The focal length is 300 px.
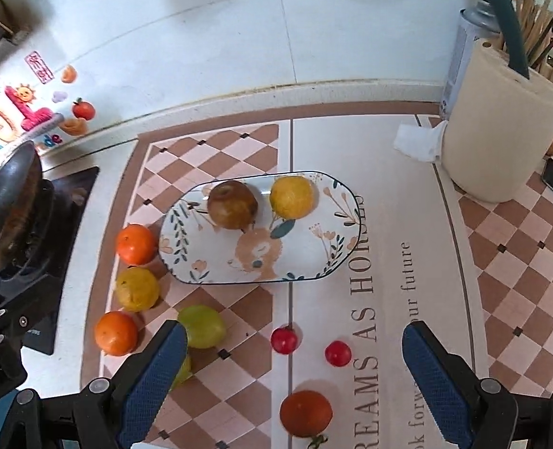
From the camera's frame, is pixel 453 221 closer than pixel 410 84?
Yes

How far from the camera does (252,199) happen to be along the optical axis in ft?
1.23

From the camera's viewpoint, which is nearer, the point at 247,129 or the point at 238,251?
the point at 238,251

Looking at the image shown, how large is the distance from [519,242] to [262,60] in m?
0.49

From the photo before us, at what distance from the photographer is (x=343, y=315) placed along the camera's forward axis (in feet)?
1.09

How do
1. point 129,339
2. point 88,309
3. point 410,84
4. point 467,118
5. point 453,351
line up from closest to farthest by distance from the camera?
point 453,351, point 467,118, point 129,339, point 88,309, point 410,84

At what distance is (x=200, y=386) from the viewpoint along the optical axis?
32.0 cm

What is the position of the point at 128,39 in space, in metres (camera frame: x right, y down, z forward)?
(-0.250, -0.311, 0.378)

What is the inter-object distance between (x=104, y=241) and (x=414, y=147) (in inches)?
21.13

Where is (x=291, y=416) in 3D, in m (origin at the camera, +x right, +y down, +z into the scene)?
(0.012, 0.191, 0.252)

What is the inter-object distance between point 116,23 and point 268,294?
48.6cm

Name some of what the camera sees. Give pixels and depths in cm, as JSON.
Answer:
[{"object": "larger tomato", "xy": [306, 412], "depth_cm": 24.9}, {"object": "crumpled tissue", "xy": [418, 140], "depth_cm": 42.1}, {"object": "floral oval plate", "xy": [325, 248], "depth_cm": 36.9}, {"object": "yellow citrus", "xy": [292, 196], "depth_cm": 36.0}, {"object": "cream utensil holder", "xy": [505, 142], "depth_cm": 27.0}, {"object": "brown-red apple", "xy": [232, 203], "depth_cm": 36.3}]

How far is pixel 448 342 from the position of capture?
0.29 meters

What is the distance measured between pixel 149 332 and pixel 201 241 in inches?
5.88

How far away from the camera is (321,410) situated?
251 mm

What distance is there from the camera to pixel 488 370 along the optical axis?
0.26 metres

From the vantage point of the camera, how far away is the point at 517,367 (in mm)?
246

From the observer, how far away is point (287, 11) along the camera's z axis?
35.9cm
